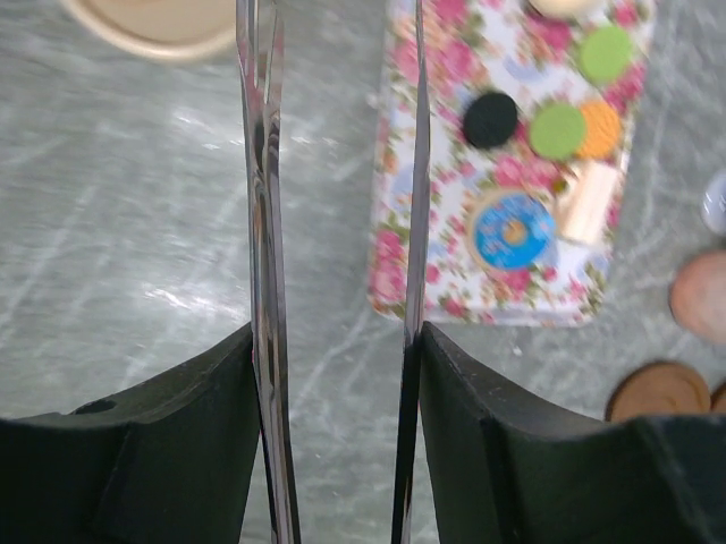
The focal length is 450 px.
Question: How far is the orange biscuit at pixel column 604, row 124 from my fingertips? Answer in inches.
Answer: 13.1in

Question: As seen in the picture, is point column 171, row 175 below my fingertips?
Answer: no

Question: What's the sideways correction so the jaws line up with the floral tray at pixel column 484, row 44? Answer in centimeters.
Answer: 10.1cm right

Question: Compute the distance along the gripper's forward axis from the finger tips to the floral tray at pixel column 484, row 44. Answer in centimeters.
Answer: 28.5cm

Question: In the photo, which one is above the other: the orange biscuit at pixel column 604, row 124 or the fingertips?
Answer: the orange biscuit at pixel column 604, row 124

